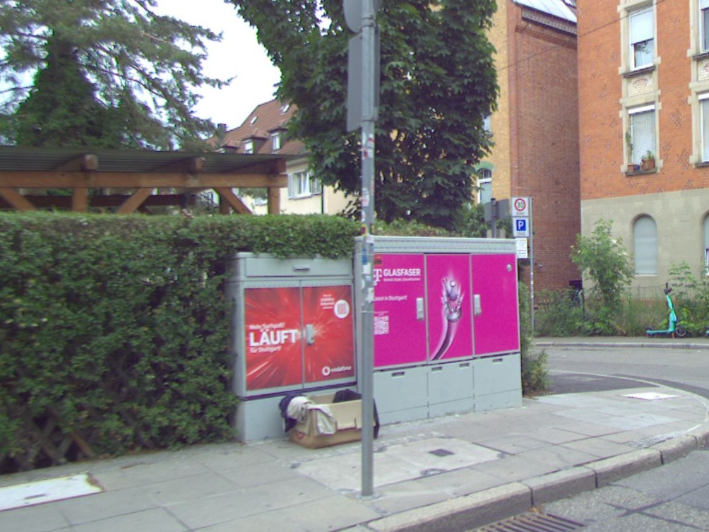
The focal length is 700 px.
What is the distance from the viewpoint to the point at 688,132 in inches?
798

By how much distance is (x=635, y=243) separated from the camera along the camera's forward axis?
22.1 m

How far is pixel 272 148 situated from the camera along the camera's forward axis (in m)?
7.51

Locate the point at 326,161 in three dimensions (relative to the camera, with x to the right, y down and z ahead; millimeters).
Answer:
(-340, -1307, 9281)

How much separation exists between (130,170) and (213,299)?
64.5 inches

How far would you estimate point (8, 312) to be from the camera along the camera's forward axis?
5.57 m

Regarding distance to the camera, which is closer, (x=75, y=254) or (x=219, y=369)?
(x=75, y=254)

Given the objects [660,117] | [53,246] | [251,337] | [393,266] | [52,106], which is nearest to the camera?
[53,246]

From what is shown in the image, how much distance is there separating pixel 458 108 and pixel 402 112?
3.10ft

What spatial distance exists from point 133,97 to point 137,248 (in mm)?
21462

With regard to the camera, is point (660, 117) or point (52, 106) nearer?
point (660, 117)

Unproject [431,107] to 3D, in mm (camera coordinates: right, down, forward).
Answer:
(1023, -2006, 9152)

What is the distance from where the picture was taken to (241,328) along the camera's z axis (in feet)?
20.0

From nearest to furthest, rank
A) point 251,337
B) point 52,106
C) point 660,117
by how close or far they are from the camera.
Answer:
point 251,337 → point 660,117 → point 52,106

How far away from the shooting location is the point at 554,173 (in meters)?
27.4

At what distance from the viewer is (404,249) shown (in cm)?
676

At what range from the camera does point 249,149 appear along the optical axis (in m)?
7.50

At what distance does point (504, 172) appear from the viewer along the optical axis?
88.2 feet

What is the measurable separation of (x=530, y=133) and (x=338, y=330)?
2192cm

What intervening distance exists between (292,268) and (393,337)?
3.79ft

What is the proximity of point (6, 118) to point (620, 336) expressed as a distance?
1925 centimetres

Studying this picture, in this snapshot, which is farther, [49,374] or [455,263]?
[455,263]

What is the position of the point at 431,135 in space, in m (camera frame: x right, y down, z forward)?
(1.08, -1.74, 9.67)
